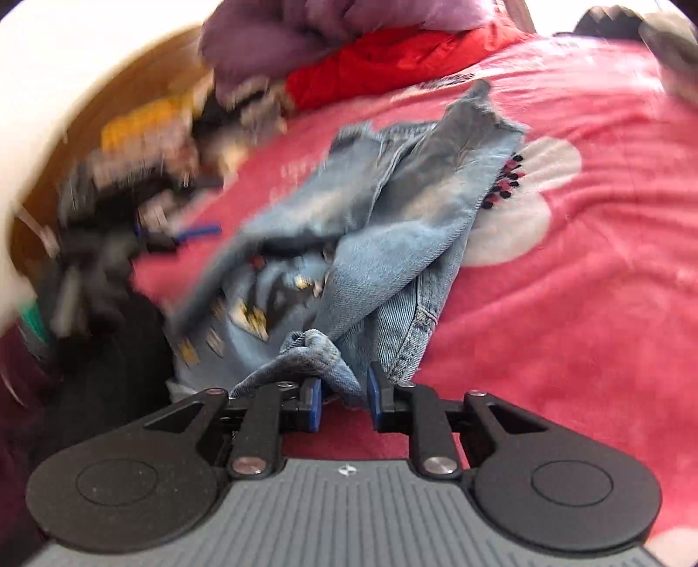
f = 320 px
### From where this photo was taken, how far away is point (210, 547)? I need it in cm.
3.5 cm

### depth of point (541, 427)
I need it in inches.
2.6 in

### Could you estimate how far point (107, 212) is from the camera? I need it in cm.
22.5 cm

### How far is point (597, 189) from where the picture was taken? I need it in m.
0.189 m

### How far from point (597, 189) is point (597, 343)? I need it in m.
0.138 m

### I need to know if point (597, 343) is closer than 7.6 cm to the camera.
No

